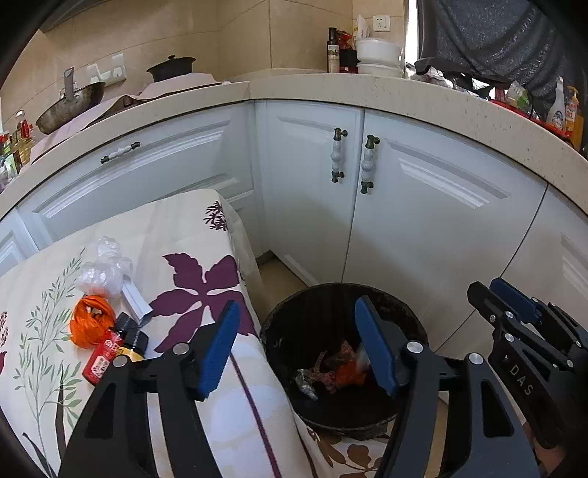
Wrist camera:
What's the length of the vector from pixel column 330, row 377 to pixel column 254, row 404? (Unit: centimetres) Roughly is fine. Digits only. 32
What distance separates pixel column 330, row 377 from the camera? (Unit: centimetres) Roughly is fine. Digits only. 38
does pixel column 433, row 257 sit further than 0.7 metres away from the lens no
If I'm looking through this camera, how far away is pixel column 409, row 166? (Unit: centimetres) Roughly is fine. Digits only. 33
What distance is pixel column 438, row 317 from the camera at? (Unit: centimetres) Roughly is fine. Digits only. 40
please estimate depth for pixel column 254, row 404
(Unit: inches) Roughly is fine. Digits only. 4
